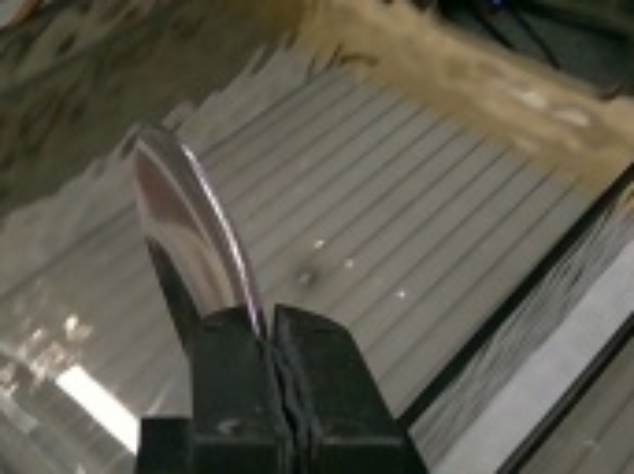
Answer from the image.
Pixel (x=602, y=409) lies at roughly 26.8 cm from the camera.
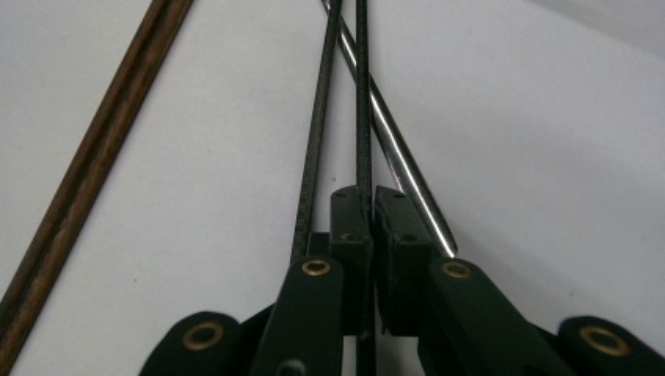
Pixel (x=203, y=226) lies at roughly 11.9 cm from the camera.
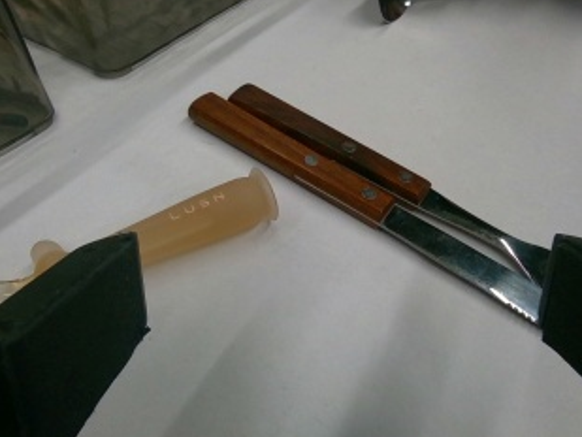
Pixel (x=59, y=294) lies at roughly 6.6 cm from the camera.
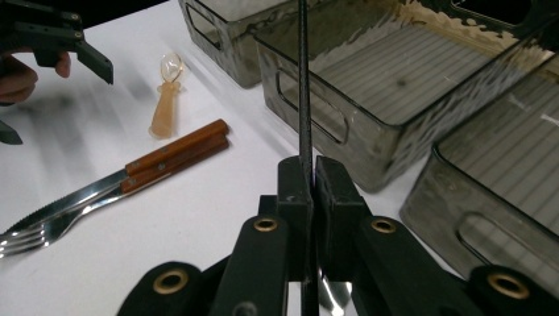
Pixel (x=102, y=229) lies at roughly 22.6 cm from the camera.
